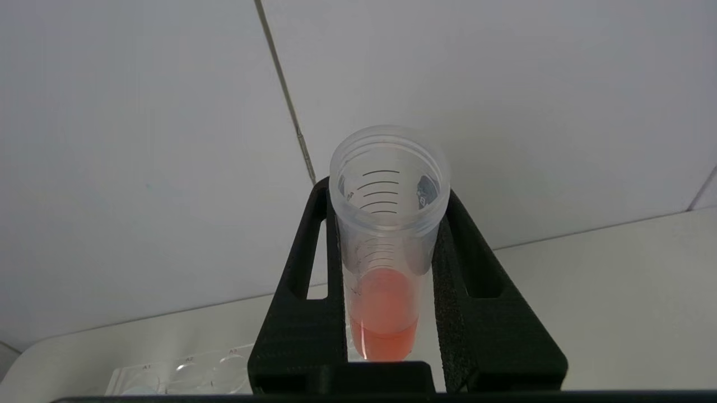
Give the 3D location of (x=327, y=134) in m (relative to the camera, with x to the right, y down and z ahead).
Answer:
(-0.022, -0.053, 0.295)

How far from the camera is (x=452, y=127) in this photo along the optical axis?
303 millimetres

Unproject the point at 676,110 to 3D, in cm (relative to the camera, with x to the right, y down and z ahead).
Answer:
(28.3, -7.8, 31.5)

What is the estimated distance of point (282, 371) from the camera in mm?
64

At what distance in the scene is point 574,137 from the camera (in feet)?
1.058

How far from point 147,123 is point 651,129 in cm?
43.2

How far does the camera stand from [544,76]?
0.922 feet

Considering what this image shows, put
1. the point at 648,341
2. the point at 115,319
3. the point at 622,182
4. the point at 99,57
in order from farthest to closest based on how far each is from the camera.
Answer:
1. the point at 115,319
2. the point at 622,182
3. the point at 648,341
4. the point at 99,57

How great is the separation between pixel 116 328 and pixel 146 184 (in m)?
0.246

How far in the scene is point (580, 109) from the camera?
30.4 cm

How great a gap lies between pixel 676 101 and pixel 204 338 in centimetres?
51.6

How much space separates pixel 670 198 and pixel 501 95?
259 mm

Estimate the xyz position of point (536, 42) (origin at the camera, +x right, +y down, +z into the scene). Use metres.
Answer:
(0.134, -0.115, 0.264)

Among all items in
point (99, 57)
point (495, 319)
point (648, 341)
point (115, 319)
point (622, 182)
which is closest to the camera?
point (495, 319)

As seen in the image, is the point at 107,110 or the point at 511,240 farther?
the point at 511,240

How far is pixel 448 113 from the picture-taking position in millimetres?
293

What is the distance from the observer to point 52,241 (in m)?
0.341

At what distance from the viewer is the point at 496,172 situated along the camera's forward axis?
1.116 ft

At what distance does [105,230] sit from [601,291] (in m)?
0.490

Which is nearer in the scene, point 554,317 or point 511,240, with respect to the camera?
point 554,317

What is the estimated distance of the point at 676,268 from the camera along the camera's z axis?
35.9cm

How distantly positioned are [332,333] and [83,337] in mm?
511

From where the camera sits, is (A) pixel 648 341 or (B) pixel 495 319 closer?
(B) pixel 495 319
